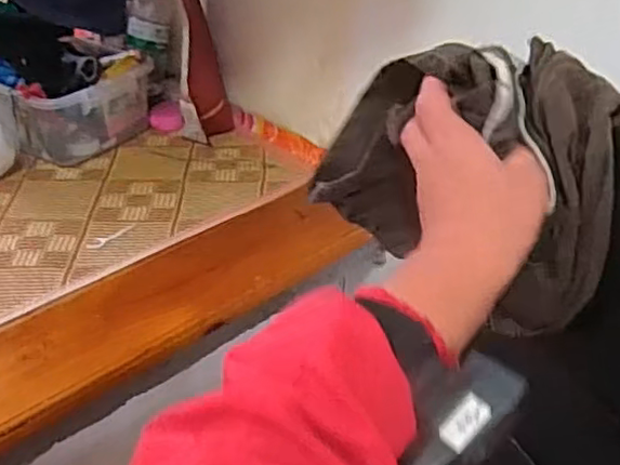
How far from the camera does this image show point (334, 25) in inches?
34.81

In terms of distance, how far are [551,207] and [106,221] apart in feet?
1.931

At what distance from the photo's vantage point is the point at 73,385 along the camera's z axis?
0.600 m

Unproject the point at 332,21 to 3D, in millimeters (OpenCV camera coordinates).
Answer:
(27, -251, 882)

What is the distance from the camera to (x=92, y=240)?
798 millimetres

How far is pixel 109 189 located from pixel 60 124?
111 mm

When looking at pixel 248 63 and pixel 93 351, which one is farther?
pixel 248 63

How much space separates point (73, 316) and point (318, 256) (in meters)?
0.281

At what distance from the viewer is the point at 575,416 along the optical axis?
1.452 feet

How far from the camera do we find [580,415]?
1.446ft

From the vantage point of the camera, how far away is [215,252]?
79.1cm

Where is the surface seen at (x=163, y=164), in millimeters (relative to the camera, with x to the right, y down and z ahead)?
(-200, -86, 947)

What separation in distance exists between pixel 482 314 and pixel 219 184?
2.007 feet

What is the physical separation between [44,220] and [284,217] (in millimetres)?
292

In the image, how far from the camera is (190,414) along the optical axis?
277 millimetres

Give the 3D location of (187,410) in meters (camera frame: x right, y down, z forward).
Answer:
(-0.053, 0.077, 0.280)

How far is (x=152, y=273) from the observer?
2.471 feet

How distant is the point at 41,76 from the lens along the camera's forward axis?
940 millimetres

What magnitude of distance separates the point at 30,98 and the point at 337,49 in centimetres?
39.3
